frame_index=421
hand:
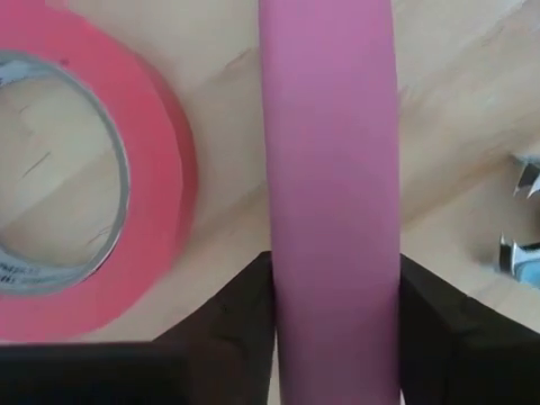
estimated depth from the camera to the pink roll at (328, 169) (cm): 8.0
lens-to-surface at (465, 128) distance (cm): 14.3
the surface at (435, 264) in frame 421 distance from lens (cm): 15.1
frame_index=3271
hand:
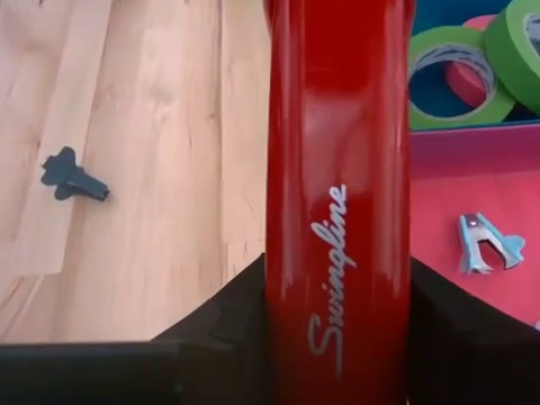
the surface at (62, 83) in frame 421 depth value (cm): 14.6
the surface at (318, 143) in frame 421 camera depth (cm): 8.0
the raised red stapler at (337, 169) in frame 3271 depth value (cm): 7.2
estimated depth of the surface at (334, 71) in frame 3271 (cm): 7.6
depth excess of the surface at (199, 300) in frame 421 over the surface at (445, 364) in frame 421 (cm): 9.2
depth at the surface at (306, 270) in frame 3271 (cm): 7.0
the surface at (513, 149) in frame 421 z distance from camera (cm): 14.4
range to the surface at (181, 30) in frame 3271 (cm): 44.1
